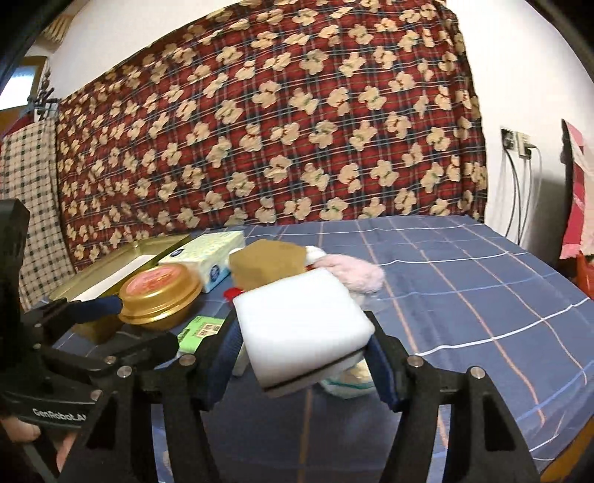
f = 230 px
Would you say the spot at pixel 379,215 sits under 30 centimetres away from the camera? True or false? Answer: false
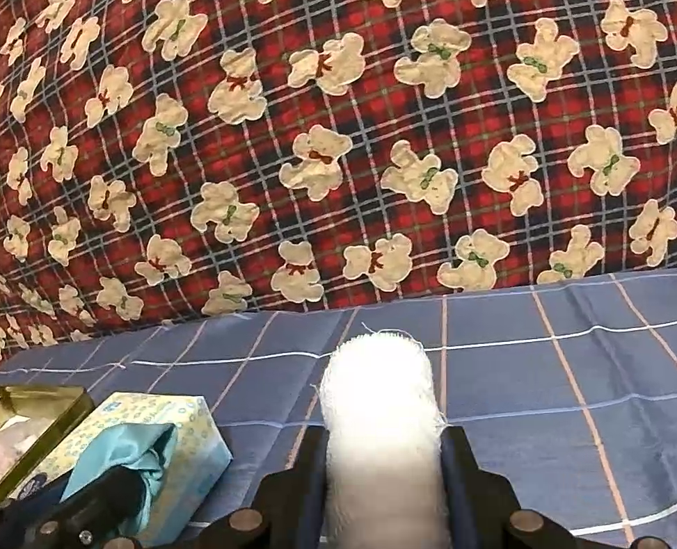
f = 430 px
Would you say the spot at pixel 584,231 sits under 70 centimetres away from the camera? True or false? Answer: true
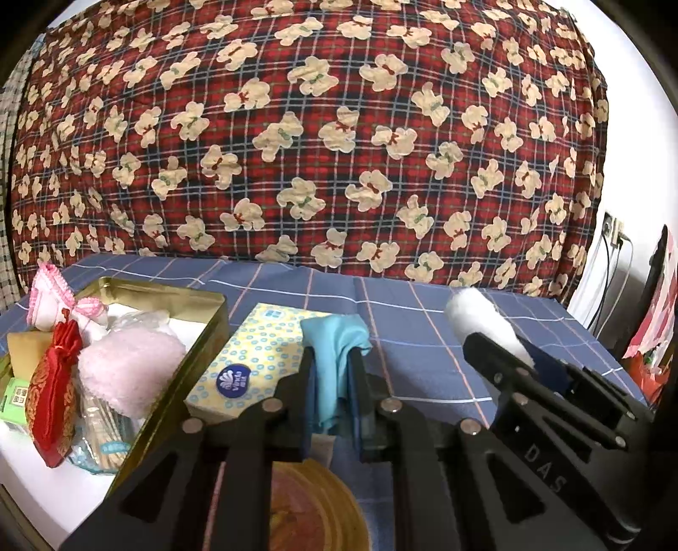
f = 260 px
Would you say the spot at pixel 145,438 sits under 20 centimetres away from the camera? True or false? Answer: true
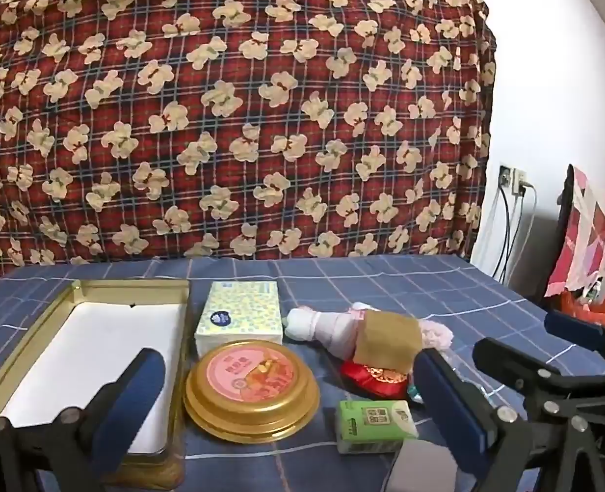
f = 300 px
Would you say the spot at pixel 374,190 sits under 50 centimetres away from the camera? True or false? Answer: false
